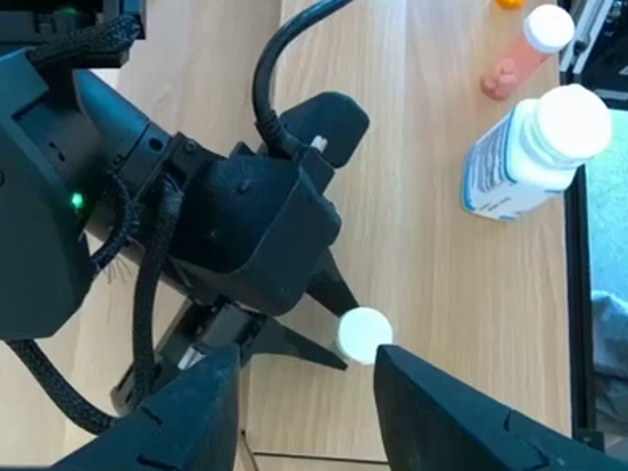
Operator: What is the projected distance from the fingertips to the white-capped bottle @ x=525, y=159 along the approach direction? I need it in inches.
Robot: 7.4 in
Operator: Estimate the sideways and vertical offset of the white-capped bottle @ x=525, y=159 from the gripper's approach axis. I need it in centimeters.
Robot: right 13.4 cm / up 2.5 cm
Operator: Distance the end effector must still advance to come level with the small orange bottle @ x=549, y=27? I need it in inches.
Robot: 9.1 in
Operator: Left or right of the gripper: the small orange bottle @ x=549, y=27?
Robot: right
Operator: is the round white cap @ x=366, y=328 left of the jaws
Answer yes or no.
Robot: no
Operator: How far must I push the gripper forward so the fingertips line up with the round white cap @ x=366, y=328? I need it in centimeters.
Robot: 13.9 cm
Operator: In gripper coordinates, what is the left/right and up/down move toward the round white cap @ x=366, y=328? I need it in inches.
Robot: right 1.7 in / down 2.1 in
